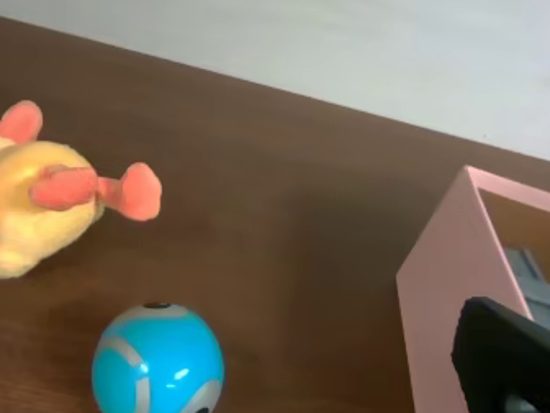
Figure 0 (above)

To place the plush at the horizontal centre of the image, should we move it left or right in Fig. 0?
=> right
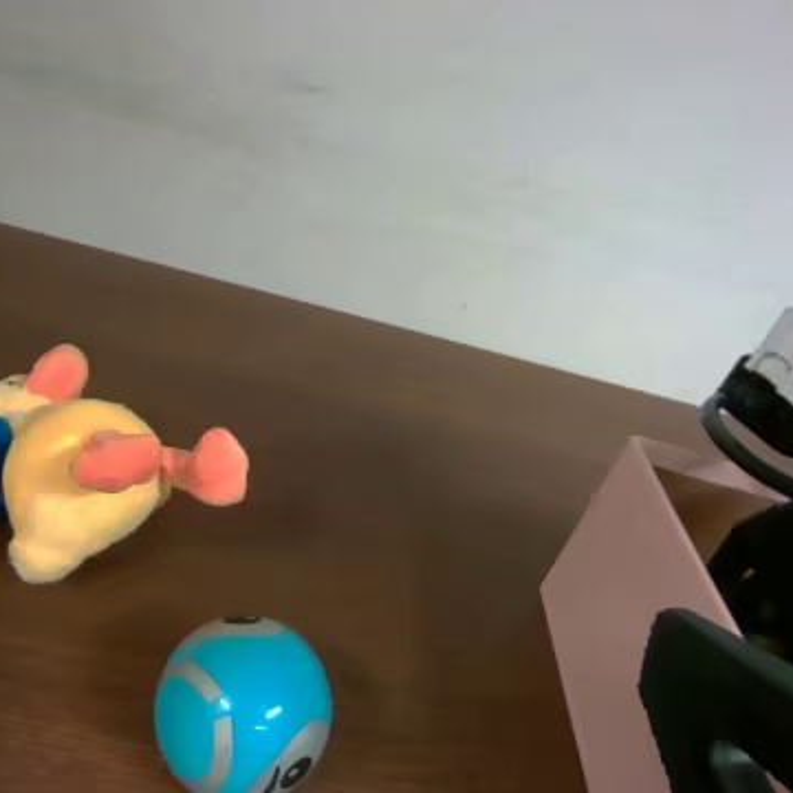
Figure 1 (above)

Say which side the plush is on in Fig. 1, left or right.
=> left
